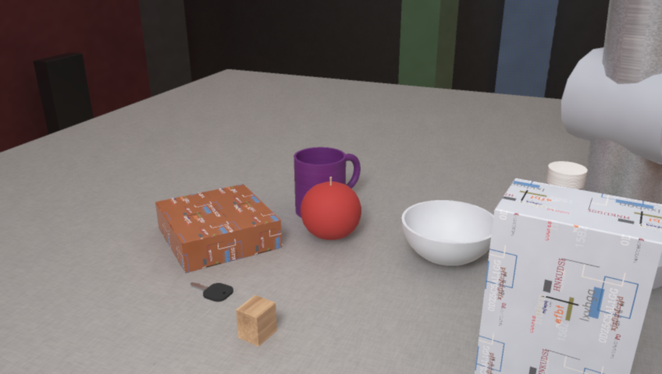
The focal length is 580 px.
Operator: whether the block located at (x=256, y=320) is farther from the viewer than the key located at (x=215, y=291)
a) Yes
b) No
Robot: b) No
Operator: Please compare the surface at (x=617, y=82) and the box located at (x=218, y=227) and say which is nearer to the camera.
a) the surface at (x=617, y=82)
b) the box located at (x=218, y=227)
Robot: a) the surface at (x=617, y=82)
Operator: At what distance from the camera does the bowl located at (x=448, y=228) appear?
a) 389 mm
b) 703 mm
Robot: b) 703 mm
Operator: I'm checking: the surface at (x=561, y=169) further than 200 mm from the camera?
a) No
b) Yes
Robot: b) Yes
